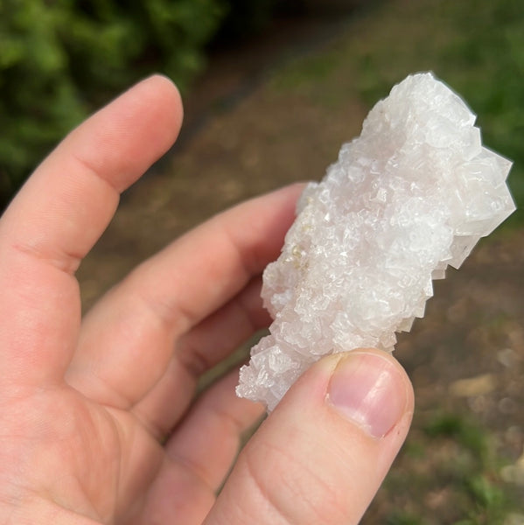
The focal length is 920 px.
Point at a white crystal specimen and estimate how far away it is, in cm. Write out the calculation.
Pixel: (378, 233)
Edge pixels: (255, 398), (470, 112)
Apparent size = √((470 − 255)² + (398 − 112)²) = 358 px
Real size ≈ 6.6 cm
Distance from the camera = focal length × real size ÷ apparent size = 920 × 6.6 ÷ 358 = 17.0 cm
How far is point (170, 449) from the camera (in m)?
0.222
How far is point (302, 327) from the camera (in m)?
0.171
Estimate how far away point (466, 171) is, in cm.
16.8
